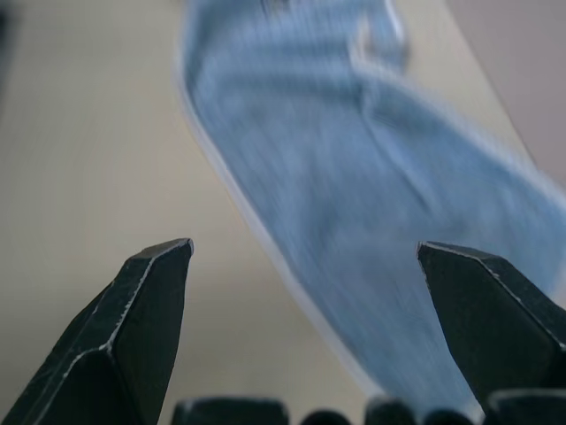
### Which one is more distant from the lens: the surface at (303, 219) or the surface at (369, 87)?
The surface at (369, 87)

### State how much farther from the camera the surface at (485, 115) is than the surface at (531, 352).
24.2 cm

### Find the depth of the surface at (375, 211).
23.4 cm

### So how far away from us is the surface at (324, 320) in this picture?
20.1 cm

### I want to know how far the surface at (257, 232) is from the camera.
21.9 cm

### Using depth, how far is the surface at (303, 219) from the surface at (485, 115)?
20.3 cm

